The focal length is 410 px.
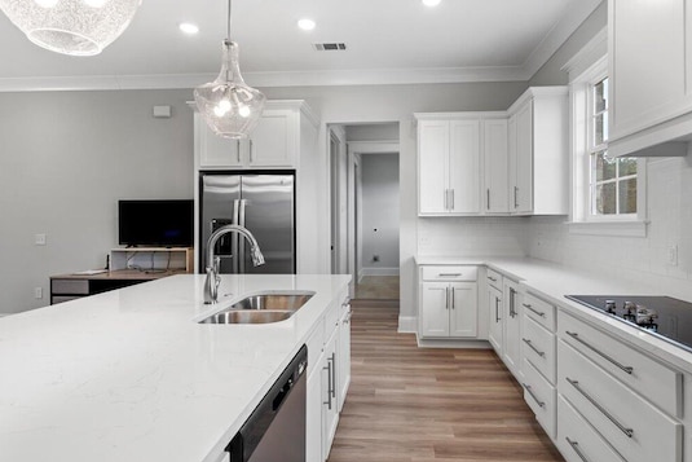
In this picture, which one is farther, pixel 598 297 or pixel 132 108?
pixel 132 108

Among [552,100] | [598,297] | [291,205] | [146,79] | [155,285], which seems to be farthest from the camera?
[146,79]

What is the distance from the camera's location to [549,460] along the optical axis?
2098 millimetres

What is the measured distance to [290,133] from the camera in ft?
13.2

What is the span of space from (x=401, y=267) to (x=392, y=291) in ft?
8.64

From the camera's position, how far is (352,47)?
391cm

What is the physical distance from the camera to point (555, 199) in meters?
3.36

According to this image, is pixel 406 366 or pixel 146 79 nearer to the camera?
pixel 406 366

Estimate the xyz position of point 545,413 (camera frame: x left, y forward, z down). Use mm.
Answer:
(-1096, 2197, 999)

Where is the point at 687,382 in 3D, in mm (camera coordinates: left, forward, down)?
(-950, 1086, 420)

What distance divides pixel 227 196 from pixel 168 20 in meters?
1.56

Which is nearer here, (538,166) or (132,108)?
(538,166)

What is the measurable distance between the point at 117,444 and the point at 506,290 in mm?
2931

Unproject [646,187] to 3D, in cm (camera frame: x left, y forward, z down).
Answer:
(-170, 221, -25)

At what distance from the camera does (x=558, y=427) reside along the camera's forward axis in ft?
6.63

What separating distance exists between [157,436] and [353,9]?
326 cm

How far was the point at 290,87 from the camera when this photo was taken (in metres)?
4.69

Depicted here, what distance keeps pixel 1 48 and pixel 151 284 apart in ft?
11.0

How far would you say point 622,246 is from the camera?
2.46 metres

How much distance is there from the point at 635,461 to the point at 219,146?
3.90 meters

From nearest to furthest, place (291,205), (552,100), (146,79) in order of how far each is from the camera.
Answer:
1. (552,100)
2. (291,205)
3. (146,79)

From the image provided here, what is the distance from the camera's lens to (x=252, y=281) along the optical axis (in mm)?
2662

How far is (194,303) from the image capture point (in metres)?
1.95
